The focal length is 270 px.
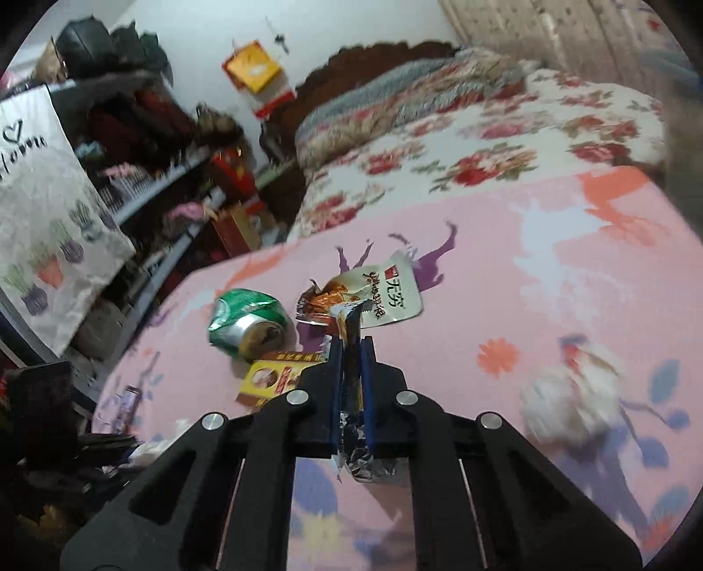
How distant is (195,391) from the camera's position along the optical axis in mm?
294

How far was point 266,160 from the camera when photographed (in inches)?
82.67

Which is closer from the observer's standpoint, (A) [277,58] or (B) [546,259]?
(B) [546,259]

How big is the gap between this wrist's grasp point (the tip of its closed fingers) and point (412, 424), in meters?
0.06

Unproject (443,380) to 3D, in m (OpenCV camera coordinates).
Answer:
(0.066, 0.070, 0.178)

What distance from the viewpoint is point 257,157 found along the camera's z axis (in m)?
2.08

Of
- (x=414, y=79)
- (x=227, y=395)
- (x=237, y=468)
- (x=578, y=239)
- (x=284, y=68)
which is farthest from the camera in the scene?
(x=284, y=68)

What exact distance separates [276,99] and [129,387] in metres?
2.22

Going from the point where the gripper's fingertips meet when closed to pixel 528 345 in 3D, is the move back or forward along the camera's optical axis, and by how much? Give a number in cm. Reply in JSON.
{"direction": "forward", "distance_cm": 3.3}

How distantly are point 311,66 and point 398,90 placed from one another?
793 millimetres

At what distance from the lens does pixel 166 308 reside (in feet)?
2.00

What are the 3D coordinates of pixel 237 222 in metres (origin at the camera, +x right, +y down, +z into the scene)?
(-0.713, -0.383, 1.579)

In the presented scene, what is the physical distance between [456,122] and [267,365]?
41.62 inches

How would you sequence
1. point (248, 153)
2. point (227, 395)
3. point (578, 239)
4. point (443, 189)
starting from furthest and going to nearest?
point (248, 153), point (443, 189), point (227, 395), point (578, 239)

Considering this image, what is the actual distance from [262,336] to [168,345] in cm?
32.0

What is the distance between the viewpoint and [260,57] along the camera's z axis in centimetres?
151.5

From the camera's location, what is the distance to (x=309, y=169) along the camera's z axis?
1.27 metres

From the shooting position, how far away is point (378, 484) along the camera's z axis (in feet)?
0.46

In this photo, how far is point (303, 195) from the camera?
72.19 inches

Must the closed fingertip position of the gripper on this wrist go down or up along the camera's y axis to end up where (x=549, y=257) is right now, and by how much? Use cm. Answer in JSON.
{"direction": "up", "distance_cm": 6.1}

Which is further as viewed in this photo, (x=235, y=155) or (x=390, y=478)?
(x=235, y=155)

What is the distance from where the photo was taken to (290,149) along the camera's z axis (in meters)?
2.02

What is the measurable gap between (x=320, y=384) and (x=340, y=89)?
7.404ft

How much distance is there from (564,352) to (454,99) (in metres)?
1.35

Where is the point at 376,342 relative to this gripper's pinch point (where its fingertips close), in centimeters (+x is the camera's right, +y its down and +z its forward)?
(2.1, 1.6, 10.5)

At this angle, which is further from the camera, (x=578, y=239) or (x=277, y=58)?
(x=277, y=58)

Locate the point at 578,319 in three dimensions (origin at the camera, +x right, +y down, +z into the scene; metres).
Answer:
(0.173, 0.028, 0.151)
